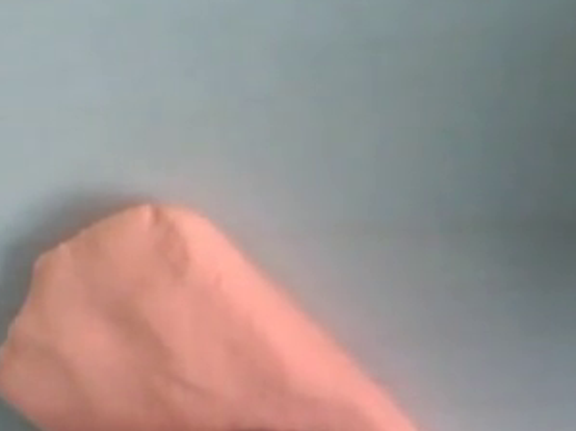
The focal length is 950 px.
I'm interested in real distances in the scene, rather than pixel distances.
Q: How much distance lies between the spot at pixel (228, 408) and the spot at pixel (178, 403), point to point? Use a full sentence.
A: The 3D distance between the spot at pixel (228, 408) and the spot at pixel (178, 403) comes to 0.6 cm.
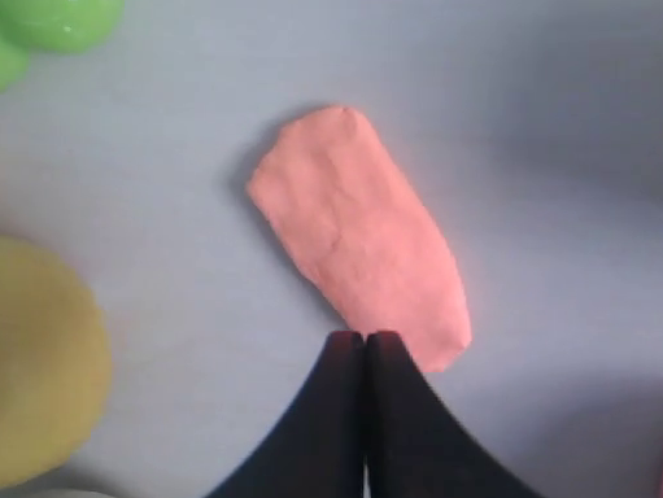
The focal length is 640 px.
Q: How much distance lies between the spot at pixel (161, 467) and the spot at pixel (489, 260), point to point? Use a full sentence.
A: The 3D distance between the spot at pixel (161, 467) and the spot at pixel (489, 260) comes to 13.3 cm.
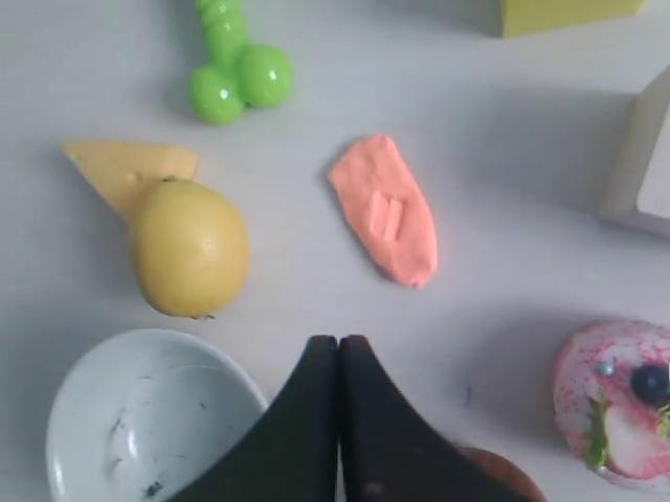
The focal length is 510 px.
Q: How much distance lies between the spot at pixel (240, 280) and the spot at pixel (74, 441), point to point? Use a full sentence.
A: The 3D distance between the spot at pixel (240, 280) and the spot at pixel (74, 441) comes to 12.2 cm.
